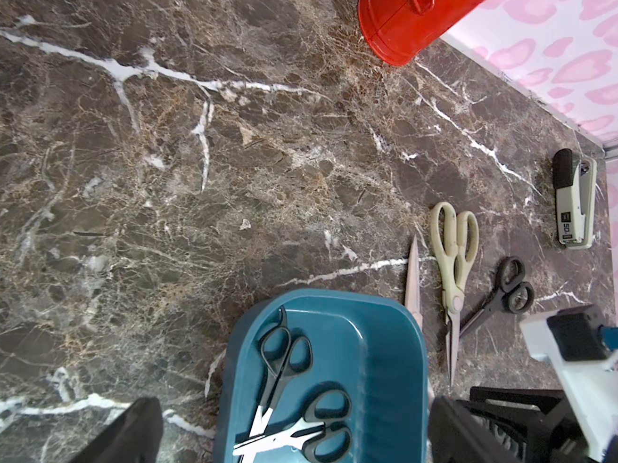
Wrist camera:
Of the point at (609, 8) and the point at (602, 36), the point at (602, 36) is lower.
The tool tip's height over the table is 6.5 inches.
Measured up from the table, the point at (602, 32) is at 3.8 inches.
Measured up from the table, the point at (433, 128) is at 0.0 inches.
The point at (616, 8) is 4.8 inches above the table.
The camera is 10.0 inches above the table.
